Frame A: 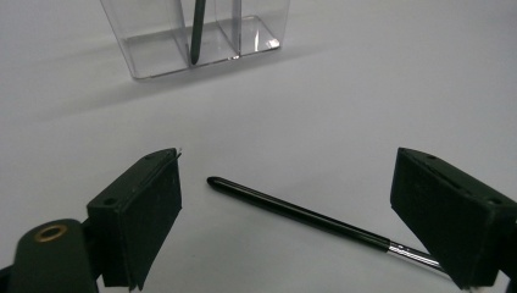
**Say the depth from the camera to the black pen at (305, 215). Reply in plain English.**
I'd say 142 millimeters.

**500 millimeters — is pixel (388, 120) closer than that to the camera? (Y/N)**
Y

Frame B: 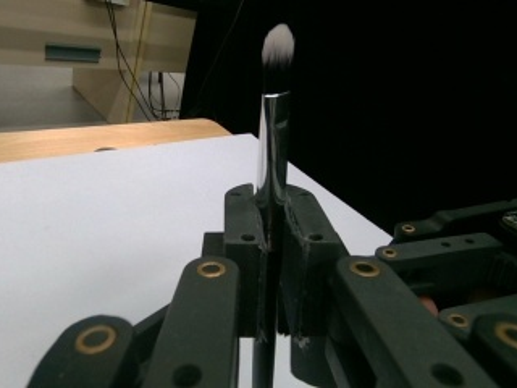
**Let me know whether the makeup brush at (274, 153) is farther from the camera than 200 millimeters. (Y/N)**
N

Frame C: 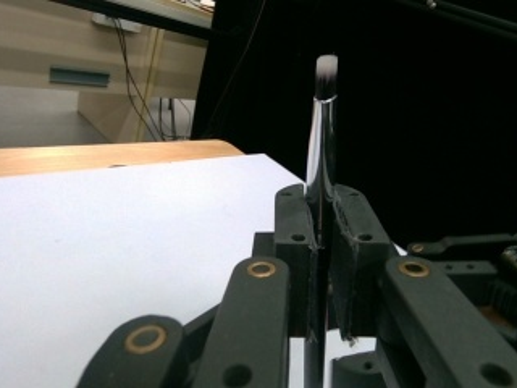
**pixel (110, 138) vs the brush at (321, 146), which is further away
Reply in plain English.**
Looks like pixel (110, 138).

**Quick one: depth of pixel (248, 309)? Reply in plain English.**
61 millimeters, roughly.

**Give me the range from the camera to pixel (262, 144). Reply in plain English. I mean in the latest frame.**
About 1626 millimeters.

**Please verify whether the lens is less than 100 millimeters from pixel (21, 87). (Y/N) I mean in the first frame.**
N

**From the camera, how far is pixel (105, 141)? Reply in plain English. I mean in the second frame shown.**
It's roughly 477 millimeters from the lens.

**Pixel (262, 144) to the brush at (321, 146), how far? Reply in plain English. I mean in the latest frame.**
Around 1550 millimeters, point to point.

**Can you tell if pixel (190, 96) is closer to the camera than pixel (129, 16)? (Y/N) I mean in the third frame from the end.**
N

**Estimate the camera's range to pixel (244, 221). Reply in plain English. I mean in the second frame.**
Maybe 88 millimeters.

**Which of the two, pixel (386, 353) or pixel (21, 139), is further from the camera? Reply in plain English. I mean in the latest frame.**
It would be pixel (21, 139).

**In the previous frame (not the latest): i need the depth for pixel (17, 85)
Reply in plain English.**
It's about 1702 millimeters away.

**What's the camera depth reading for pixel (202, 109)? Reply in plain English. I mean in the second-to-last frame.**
That's 1513 millimeters.

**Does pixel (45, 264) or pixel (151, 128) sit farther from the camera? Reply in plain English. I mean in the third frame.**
Pixel (151, 128) is the farther one.

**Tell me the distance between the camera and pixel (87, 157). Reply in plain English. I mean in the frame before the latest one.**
Around 396 millimeters.

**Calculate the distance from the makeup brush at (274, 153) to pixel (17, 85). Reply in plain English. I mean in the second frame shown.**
Somewhere around 2119 millimeters.

